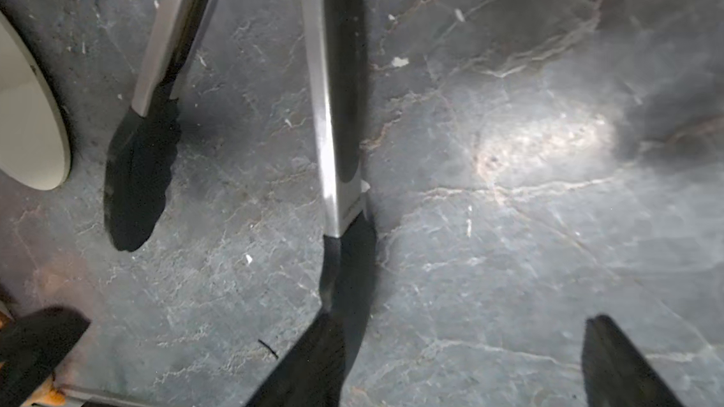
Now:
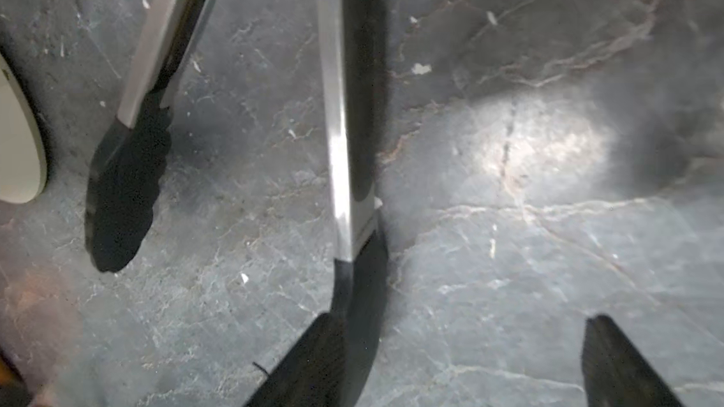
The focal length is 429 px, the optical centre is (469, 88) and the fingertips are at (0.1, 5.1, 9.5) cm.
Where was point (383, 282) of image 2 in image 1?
[373, 261]
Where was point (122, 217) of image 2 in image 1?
[138, 201]
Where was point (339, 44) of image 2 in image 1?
[322, 38]
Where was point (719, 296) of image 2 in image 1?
[672, 271]
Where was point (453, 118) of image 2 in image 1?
[429, 107]
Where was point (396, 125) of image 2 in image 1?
[379, 114]
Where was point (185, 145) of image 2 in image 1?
[194, 134]
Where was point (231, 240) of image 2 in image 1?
[236, 223]
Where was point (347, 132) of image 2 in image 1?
[331, 119]
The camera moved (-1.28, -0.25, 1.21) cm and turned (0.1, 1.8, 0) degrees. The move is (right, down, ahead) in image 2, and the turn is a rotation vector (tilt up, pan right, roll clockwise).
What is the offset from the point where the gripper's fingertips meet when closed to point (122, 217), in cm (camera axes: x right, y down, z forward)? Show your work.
Match in image 1: (138, 201)
Lens distortion: small, but non-square pixels can throw off triangulation
Depth: about 17.4 cm
Right of the camera: about -14.1 cm
Down from the camera: about 4.9 cm
From the fingertips = (right, down, depth) - fingertips = (-14.1, 4.9, 17.4) - (0.1, 5.1, 9.5) = (-14.2, -0.2, 7.9) cm
Between the fingers? no
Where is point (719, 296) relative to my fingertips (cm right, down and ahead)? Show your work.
Match in image 1: (672, 271)
Lens distortion: small
With the camera's turn undone = (672, 271) rotated by (-0.1, -1.8, 0) degrees = (656, 269)
Disparity in x = 656 - 719 = -63 px
Pixels from centre = 656 - 469 = 187 px
Depth = (focal length * move right - pixels from centre * move ahead) / disparity = (429 * (-1.28) - 187 * 1.21) / (-63) = (-549.12 - 226.27) / (-63) = -775.39 / (-63) = 12.3 cm
Right of the camera: about 7.2 cm
Down from the camera: about 5.6 cm
From the fingertips = (right, down, depth) - fingertips = (7.2, 5.6, 12.3) - (0.1, 5.1, 9.5) = (7.1, 0.5, 2.8) cm
Between the fingers? no
